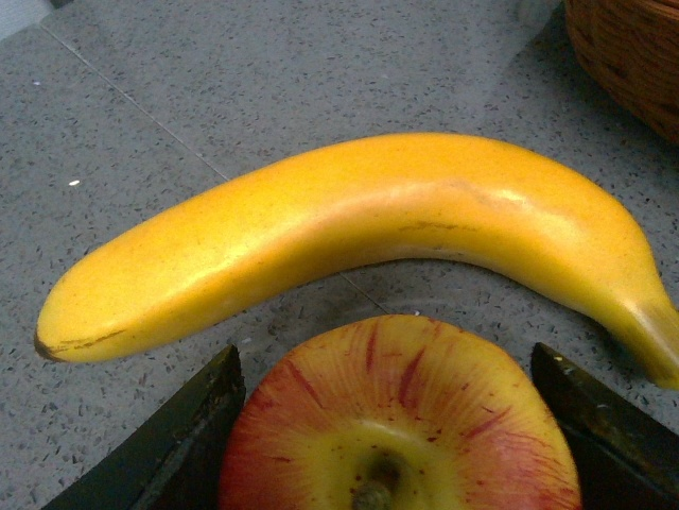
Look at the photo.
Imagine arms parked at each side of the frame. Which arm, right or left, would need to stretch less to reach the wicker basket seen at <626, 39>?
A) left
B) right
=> B) right
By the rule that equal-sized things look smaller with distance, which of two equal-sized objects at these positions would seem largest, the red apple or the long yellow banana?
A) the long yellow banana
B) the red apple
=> B) the red apple
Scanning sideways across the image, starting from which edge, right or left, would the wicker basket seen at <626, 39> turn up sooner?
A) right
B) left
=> A) right
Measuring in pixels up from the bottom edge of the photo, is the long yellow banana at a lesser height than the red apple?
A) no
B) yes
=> A) no
